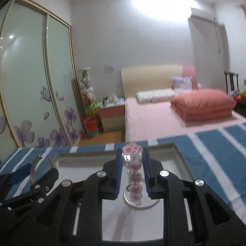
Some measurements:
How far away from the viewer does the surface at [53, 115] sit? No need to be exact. Roughly 133 cm.
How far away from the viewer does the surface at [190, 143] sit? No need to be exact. Roughly 28 cm.
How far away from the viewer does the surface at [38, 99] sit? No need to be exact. Roughly 104 cm.
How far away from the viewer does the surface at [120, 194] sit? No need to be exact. Roughly 19 cm.
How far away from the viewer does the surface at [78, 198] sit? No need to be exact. Roughly 6 cm.
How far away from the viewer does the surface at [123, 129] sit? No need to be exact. Roughly 201 cm.
